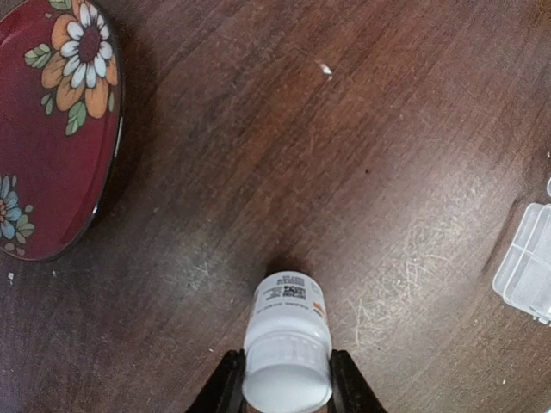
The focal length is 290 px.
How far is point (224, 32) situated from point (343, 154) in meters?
0.08

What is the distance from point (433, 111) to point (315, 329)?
0.383ft

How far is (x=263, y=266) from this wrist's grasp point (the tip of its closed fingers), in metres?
0.06

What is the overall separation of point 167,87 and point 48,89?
76mm

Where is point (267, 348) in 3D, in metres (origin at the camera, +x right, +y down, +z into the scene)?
(-0.005, 0.041, 0.083)

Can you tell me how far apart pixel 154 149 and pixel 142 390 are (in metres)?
0.16

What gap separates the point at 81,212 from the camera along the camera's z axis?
0.12 meters

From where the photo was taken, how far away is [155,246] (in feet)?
0.46

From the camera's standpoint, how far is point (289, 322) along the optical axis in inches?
3.66

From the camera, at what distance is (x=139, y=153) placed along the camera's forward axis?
5.17 inches

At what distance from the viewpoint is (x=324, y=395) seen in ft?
0.25

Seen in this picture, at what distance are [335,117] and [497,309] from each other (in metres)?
0.16

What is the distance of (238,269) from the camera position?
143 mm

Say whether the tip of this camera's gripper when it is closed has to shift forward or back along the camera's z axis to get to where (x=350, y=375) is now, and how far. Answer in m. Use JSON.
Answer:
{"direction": "back", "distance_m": 0.019}

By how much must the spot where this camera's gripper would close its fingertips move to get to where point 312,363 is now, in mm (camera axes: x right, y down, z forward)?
(7, -9, -15)

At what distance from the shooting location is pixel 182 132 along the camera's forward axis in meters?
0.13

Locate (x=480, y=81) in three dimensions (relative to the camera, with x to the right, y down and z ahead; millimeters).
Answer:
(108, -73, 122)

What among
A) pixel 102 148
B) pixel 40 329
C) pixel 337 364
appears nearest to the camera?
pixel 337 364

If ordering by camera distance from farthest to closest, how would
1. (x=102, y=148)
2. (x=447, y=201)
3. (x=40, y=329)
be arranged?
(x=40, y=329)
(x=447, y=201)
(x=102, y=148)

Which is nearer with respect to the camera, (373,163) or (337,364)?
(337,364)

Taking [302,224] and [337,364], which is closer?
[337,364]

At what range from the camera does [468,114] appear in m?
0.13

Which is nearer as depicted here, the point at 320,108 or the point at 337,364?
the point at 337,364

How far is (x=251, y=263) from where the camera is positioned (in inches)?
5.62

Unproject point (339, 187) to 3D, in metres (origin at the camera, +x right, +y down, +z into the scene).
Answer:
(0.026, -0.013, 0.135)

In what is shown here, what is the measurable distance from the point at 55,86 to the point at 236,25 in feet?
0.34

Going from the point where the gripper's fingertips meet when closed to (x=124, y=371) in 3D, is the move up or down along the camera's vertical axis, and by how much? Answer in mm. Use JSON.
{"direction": "down", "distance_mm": 55}
